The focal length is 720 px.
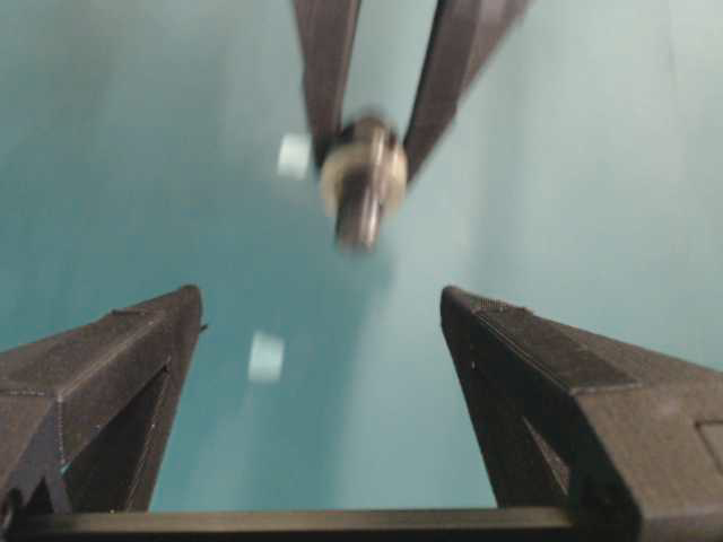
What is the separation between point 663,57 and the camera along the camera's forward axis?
33.6 centimetres

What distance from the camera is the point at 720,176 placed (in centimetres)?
31.9

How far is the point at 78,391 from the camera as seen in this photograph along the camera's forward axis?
100 millimetres

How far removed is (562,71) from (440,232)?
0.320ft

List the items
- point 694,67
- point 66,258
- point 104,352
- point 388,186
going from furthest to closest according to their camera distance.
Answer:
point 694,67, point 66,258, point 388,186, point 104,352

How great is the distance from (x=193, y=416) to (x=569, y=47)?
0.751ft

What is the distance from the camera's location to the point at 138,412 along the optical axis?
0.135 meters

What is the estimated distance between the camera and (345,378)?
0.916ft

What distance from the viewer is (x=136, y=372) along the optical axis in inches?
4.81

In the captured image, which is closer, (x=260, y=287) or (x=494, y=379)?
(x=494, y=379)

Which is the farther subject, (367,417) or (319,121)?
(367,417)

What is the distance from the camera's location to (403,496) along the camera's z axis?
10.58 inches

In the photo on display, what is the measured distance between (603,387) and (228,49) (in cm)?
23.8

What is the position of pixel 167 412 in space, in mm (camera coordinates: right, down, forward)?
(-36, 29, 143)

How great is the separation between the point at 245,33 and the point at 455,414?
7.01 inches

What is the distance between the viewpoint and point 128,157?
0.896 feet

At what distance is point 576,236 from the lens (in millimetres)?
295

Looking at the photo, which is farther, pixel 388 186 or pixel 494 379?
pixel 388 186

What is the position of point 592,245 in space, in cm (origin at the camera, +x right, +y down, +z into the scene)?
(10.0, -0.9, 29.6)

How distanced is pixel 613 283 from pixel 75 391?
243mm

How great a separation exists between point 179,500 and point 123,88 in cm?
15.6

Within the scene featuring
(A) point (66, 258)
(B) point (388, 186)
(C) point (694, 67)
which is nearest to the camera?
(B) point (388, 186)

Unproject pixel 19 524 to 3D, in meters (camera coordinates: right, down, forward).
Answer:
(-0.039, 0.031, 0.085)
